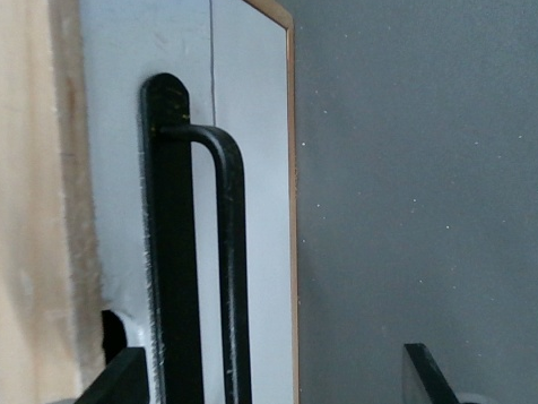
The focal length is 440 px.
> Project the fingertip-to-black handle at [193, 294] vector onto the approach axis: how long is it? A rough figure will do.
0.04 metres
> To point the jaws dead-on at the black handle at [193, 294], how much should they move horizontally and vertically in the tool frame?
1: right by 0.04 metres, then up by 0.02 metres 2: right by 0.04 metres, then down by 0.02 metres 3: left by 0.04 metres, then up by 0.02 metres 4: left by 0.04 metres, then down by 0.02 metres
3
